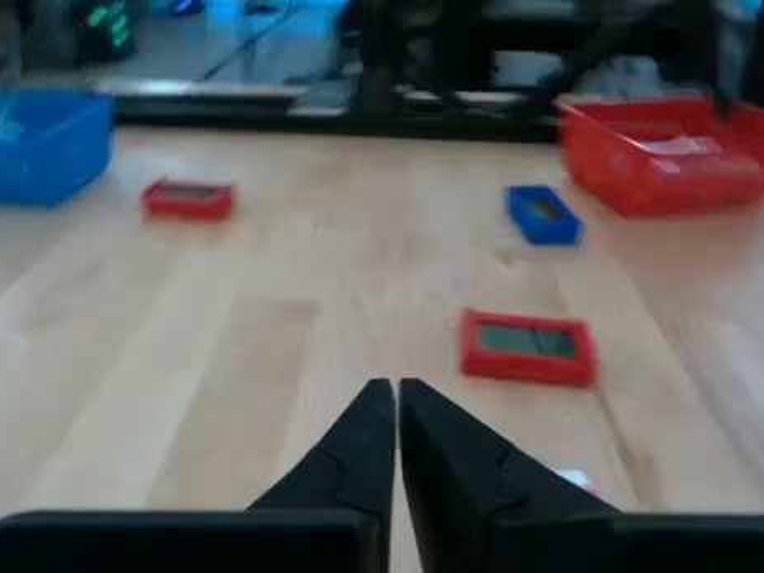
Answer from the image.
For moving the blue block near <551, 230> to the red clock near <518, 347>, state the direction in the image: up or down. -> Down.
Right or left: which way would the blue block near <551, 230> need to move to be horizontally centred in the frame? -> Left.
